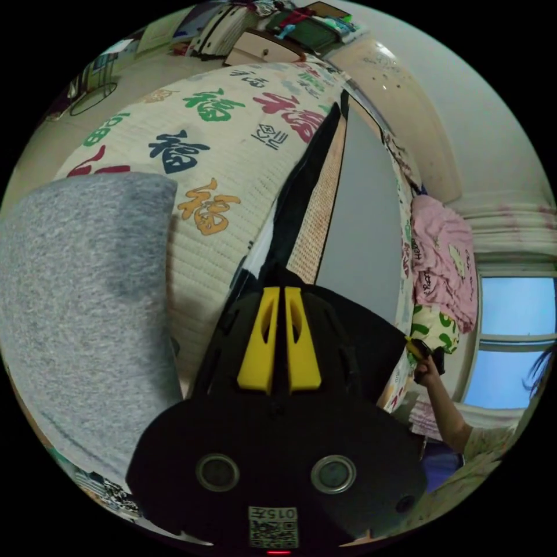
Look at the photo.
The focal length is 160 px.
Operator: So which is further, point x=318, y=192 or point x=292, y=235?
(A) point x=318, y=192
(B) point x=292, y=235
Robot: A
Operator: I want to know how far point x=221, y=284 is from point x=333, y=218.
(A) 23.7 cm
(B) 38.1 cm
(C) 61.3 cm
Robot: A
Operator: How much more distant from the viewpoint is point x=333, y=218 than point x=211, y=147?
(A) 24.8 cm
(B) 12.4 cm
(C) 6.2 cm
Robot: B
Operator: how far away is point x=221, y=284 from the camera in this shot
(A) 17.6 cm
(B) 26.5 cm
Robot: A
Operator: dist point x=318, y=192 to point x=211, y=147?
(A) 9.8 cm
(B) 19.4 cm
(C) 5.0 cm
Robot: B
Operator: Now find how far point x=292, y=235 is from point x=187, y=166.
(A) 8.2 cm
(B) 16.9 cm
(C) 34.8 cm
Robot: B
